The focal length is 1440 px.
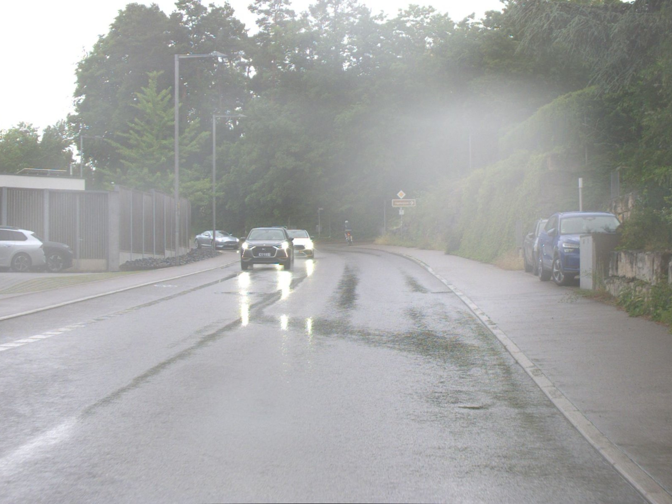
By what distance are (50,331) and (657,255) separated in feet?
33.2

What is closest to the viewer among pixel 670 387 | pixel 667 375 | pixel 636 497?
pixel 636 497

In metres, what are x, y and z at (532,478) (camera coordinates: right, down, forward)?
(1.22, 1.39, 8.94)

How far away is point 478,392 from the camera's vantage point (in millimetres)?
13773

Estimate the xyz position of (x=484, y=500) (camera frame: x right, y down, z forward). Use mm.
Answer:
(847, 1406, 8213)

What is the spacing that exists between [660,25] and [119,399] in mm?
18496

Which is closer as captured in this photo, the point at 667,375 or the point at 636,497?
the point at 636,497

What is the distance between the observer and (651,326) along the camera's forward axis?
2061 centimetres

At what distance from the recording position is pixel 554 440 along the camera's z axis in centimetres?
1051

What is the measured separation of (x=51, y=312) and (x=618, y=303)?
10027mm

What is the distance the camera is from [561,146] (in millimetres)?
47437

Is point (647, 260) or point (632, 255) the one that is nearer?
point (647, 260)

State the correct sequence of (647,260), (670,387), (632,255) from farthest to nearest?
(632,255), (647,260), (670,387)

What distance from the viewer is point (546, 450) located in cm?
1008

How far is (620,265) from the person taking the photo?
2831cm

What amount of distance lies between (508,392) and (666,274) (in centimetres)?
962

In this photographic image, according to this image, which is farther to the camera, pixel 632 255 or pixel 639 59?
pixel 639 59

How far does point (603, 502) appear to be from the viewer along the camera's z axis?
8.21 meters

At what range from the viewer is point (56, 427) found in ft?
35.8

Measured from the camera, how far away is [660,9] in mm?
26734

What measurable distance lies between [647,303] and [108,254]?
33034 millimetres

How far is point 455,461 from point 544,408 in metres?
3.00

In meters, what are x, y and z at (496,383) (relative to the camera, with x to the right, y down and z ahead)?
(1.62, 1.31, 14.53)
